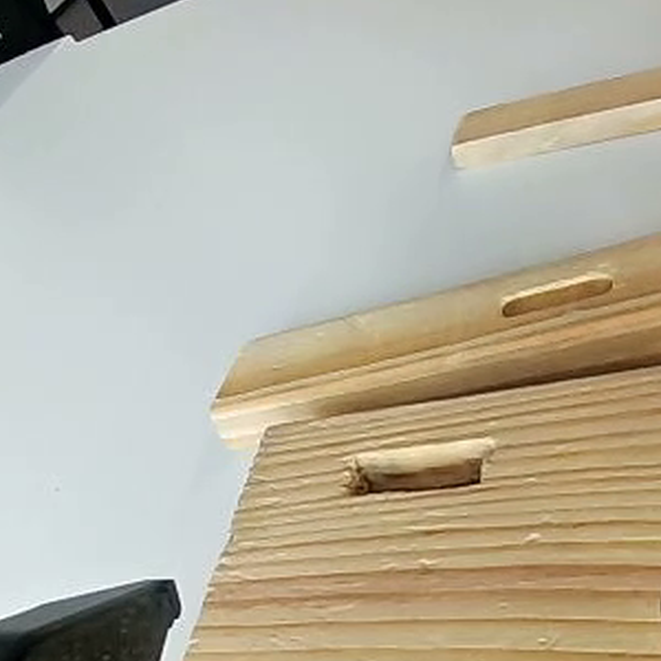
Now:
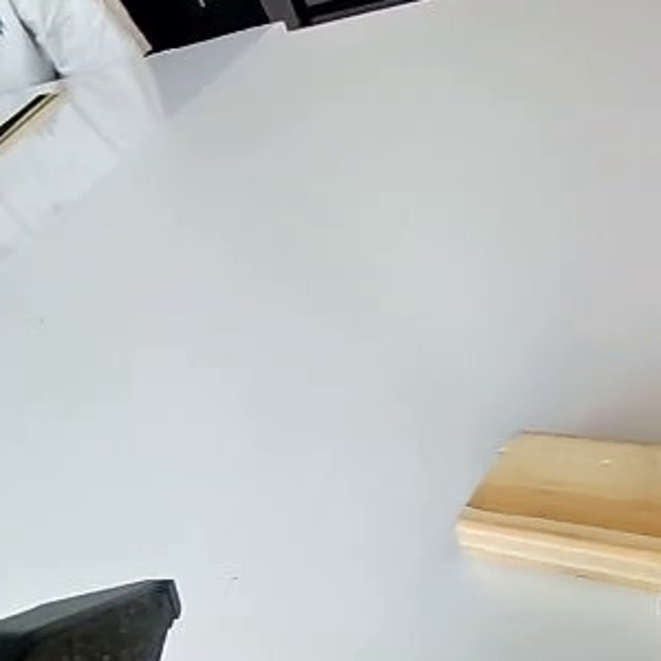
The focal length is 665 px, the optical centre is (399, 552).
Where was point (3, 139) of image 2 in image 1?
out of view
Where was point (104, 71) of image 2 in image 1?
out of view
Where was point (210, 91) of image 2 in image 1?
[5, 110]
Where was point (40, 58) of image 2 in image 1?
out of view
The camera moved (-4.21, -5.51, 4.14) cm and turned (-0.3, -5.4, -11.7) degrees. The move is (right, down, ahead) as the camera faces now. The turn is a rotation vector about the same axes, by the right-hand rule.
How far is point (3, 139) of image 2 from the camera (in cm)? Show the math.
Same point in image 1: out of view, so can't triangulate
Depth: about 66.8 cm
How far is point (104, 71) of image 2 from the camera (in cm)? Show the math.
Same point in image 1: out of view, so can't triangulate
Depth: about 71.9 cm
